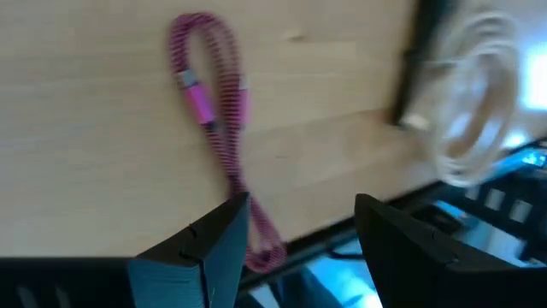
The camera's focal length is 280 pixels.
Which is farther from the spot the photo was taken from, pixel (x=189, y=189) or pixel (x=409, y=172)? Pixel (x=409, y=172), it's more distant.
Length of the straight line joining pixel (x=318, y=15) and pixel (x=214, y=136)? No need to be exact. roughly 9cm
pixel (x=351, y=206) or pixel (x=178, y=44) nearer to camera Pixel (x=178, y=44), I think.
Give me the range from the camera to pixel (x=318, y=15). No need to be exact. About 15cm from the camera.
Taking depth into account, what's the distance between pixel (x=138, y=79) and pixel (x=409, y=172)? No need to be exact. Close to 24cm.
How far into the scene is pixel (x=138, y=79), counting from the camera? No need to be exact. The depth is 12cm.
